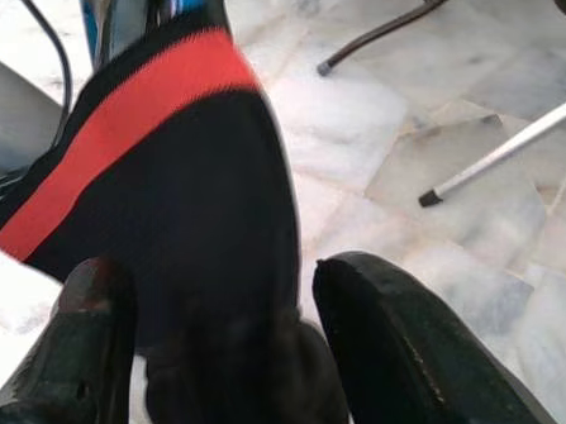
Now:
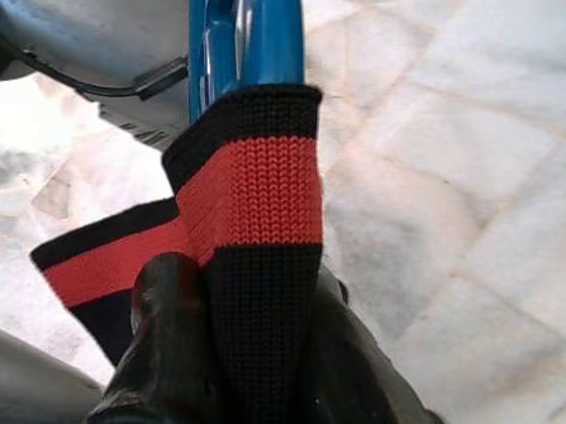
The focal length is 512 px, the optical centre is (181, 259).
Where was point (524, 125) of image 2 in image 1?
[321, 185]
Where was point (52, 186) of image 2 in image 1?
out of view
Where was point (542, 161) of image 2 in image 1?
[335, 212]
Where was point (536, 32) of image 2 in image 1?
[324, 113]
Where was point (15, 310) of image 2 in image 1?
out of view
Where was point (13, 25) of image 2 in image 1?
out of view
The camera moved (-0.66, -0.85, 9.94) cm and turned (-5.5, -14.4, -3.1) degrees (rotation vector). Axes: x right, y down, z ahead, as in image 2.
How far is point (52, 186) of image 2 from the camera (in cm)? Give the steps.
In image 1: out of view, so can't triangulate
Depth ≈ 101.2 cm
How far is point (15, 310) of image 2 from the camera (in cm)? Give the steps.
In image 1: out of view, so can't triangulate
Depth ≈ 94.7 cm
